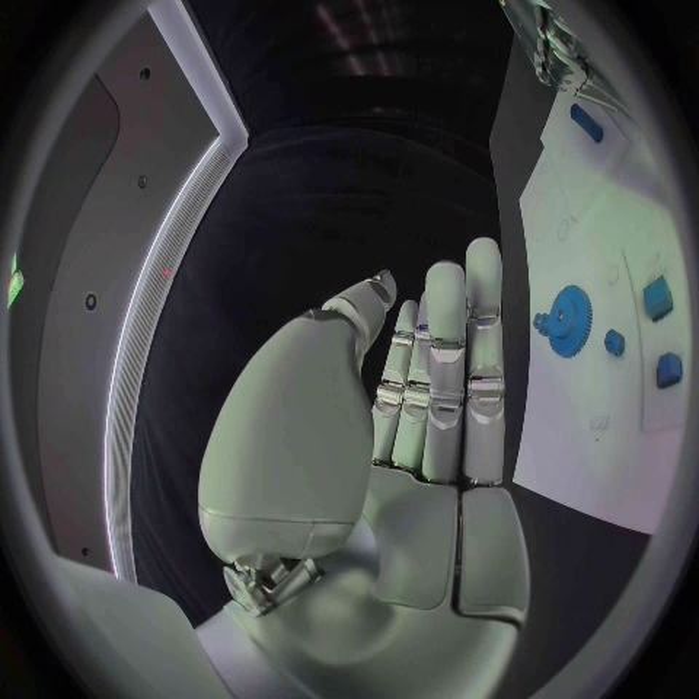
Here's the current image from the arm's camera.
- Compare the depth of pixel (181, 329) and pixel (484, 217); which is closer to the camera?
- pixel (484, 217)
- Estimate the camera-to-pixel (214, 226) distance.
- 917 millimeters
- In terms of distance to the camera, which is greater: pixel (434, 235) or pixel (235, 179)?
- pixel (235, 179)
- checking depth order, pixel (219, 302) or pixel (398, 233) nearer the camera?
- pixel (398, 233)
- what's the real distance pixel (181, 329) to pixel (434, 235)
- 1313 millimeters
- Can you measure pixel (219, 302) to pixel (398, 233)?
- 852 millimeters
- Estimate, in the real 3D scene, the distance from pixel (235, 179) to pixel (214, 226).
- 291 millimeters
